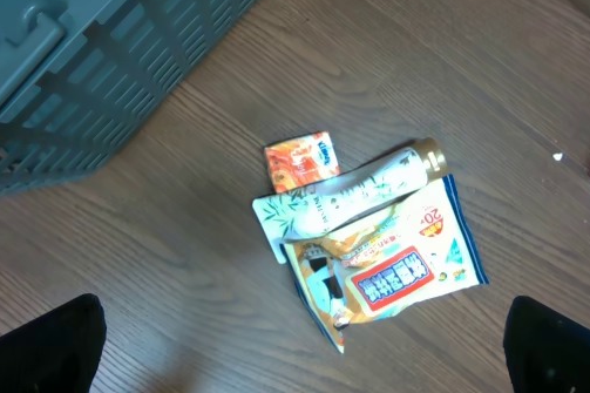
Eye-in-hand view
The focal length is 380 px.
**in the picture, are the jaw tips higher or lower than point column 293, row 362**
In the picture, the jaw tips appear higher than point column 293, row 362.

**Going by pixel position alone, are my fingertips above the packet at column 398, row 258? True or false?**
False.

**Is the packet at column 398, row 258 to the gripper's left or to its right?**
I'd say right.

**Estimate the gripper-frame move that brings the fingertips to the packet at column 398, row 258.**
Move the gripper 10.9 cm to the right, 18.8 cm down and 27.1 cm forward.

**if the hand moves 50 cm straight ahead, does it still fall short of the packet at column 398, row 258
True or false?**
false

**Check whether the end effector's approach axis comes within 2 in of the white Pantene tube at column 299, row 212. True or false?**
false

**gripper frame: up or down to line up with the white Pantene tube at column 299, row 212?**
You'd move down.

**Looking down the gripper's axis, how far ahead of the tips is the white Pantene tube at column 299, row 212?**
It's 28.4 cm.

